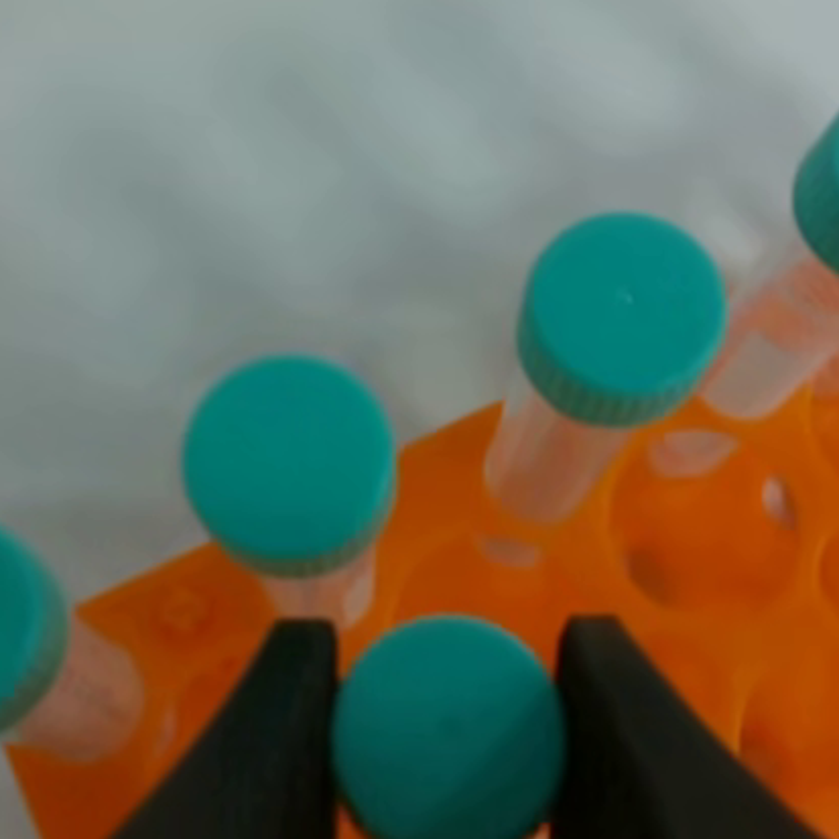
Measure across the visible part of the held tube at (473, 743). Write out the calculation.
Actual size ≈ 2.0 cm
Endpoints: (332, 743), (561, 743)
Apparent size = 561 - 332 = 229 px
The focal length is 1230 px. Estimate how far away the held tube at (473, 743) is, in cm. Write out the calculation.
Depth = focal length × actual size / apparent size = 1230 × 2.0 / 229 = 10.7 cm
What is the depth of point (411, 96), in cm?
24.7
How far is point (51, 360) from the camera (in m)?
0.224
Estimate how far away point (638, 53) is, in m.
0.253
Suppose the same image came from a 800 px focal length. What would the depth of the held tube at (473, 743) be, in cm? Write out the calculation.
Depth = focal length × actual size / apparent size = 800 × 2.0 / 229 = 7.0 cm
